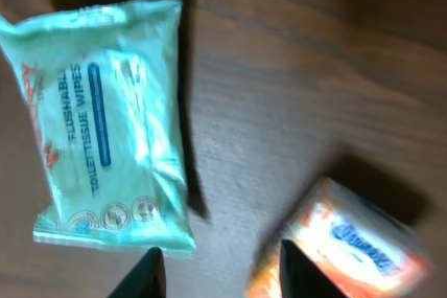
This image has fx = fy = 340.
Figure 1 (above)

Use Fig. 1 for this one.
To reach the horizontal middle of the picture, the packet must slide right.
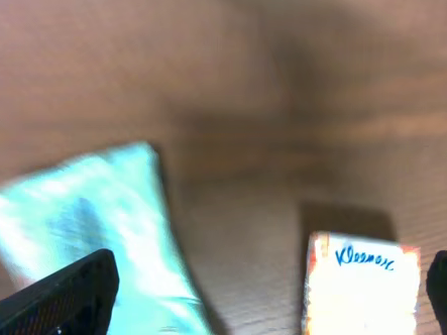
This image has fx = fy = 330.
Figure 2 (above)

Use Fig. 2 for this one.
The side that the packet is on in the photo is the right.
